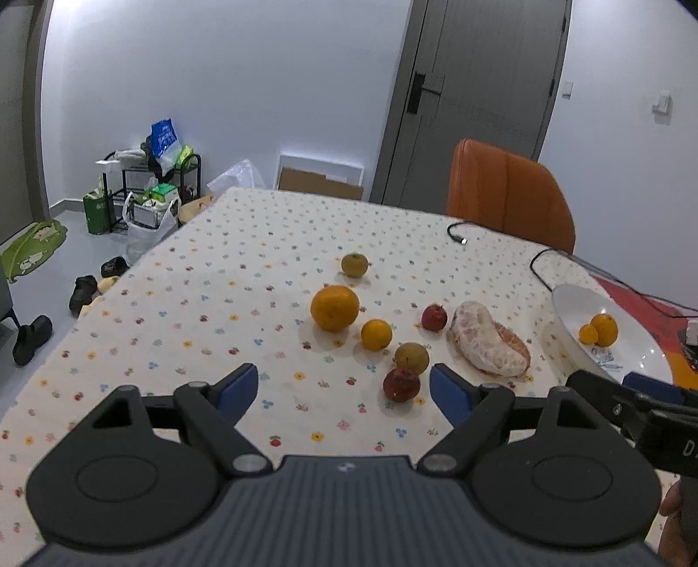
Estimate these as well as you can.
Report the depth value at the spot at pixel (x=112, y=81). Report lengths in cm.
133 cm, roughly.
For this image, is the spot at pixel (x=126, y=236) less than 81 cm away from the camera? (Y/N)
N
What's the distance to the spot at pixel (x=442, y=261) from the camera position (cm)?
The depth is 42 cm.
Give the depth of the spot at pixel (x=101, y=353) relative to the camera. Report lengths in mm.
The camera is 193 mm from the spot at pixel (x=101, y=353).
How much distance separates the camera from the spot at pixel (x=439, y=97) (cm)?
Somewhere near 141 cm.
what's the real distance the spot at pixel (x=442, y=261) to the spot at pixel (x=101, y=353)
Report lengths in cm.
Around 40 cm.
